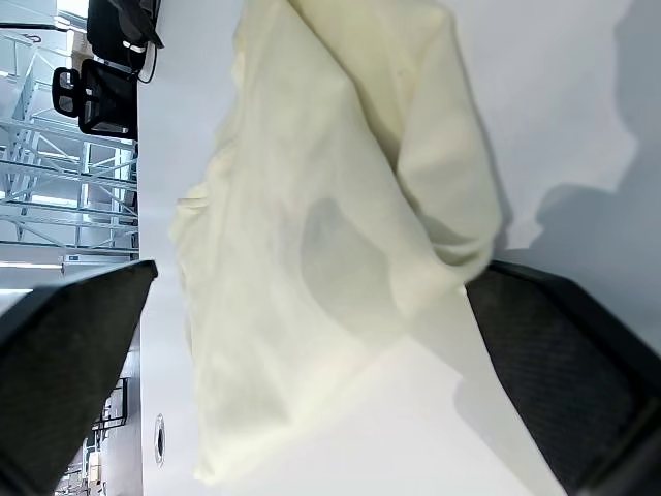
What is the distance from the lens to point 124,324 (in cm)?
8.2

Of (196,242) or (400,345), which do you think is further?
(196,242)

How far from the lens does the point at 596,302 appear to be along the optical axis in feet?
0.191

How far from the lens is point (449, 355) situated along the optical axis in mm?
94

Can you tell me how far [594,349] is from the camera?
0.171 ft

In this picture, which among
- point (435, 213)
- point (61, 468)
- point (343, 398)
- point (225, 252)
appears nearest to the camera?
point (61, 468)

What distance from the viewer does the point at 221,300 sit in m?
0.217

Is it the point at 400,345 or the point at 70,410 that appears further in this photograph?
the point at 400,345

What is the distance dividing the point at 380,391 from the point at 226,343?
0.408ft

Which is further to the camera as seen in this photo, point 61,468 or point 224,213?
point 224,213

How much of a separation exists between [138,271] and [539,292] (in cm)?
10.0

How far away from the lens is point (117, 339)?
3.11 inches

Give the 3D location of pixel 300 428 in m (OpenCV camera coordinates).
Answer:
(-0.013, 0.078, 0.146)

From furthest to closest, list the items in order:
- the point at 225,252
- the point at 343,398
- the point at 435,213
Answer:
the point at 225,252
the point at 343,398
the point at 435,213

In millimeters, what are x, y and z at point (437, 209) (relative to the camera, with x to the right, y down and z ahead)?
(31, -14, 87)

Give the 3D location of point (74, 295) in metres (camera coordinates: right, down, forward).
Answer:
(-0.054, 0.007, 0.066)

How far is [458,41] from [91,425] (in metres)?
0.140

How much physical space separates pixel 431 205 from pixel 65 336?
0.300ft

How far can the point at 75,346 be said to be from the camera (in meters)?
0.066

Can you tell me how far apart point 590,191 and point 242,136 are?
161mm

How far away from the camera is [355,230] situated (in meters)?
0.105

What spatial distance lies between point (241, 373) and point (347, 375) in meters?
0.088

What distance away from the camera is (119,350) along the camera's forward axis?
0.260ft
